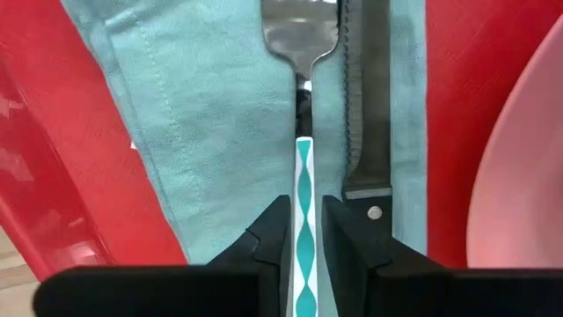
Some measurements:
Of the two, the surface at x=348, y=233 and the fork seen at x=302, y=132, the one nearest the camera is the surface at x=348, y=233.
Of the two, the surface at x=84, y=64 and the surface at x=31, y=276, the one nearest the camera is the surface at x=84, y=64.
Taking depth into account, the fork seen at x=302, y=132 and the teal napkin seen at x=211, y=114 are 4 centimeters apart.
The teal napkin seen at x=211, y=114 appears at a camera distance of 11 centimeters.
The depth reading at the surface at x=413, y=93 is 11 centimeters.
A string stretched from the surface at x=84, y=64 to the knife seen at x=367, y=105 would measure 11 centimeters.
